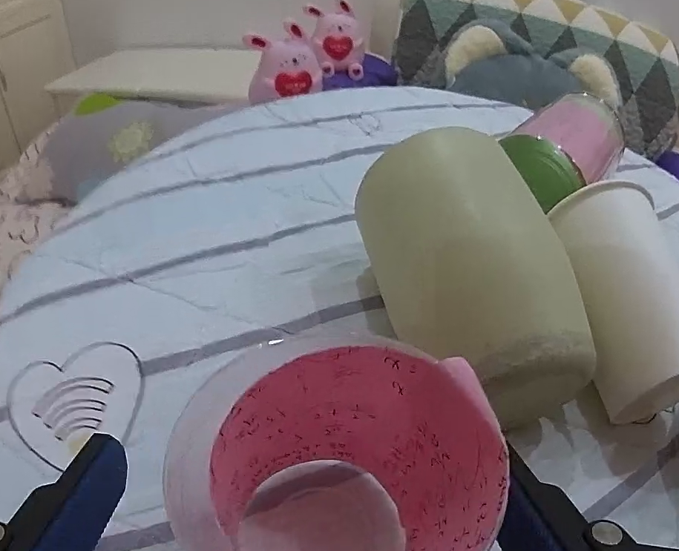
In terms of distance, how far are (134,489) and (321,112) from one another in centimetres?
31.5

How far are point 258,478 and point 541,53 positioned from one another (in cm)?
96.9

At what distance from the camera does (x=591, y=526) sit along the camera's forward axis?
0.069 metres

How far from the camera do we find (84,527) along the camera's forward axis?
7.6 cm

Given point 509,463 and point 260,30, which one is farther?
point 260,30

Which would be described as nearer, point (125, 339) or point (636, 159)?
point (125, 339)

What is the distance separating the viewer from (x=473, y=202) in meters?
0.158

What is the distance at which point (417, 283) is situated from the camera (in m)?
0.156

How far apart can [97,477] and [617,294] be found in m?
0.183

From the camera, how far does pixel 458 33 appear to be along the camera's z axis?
0.857 metres

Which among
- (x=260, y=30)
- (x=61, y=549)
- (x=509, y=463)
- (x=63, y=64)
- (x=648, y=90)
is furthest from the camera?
(x=63, y=64)

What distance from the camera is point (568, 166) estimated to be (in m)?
0.208

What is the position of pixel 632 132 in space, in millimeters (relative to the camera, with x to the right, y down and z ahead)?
(634, -316, 804)

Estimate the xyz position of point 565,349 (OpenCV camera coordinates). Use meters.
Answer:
(0.072, 0.022, 0.131)

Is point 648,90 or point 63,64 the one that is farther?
point 63,64

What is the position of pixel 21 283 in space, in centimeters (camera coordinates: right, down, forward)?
(-17.5, 0.1, 20.9)

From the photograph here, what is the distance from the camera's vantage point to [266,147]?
0.313m

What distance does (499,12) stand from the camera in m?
0.844

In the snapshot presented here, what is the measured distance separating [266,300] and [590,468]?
0.158m

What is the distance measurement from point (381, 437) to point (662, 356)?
0.111 metres

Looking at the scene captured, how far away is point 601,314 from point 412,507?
105 millimetres

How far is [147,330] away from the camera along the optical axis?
0.188m

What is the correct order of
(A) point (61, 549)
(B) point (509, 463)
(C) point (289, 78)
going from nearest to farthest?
(A) point (61, 549)
(B) point (509, 463)
(C) point (289, 78)
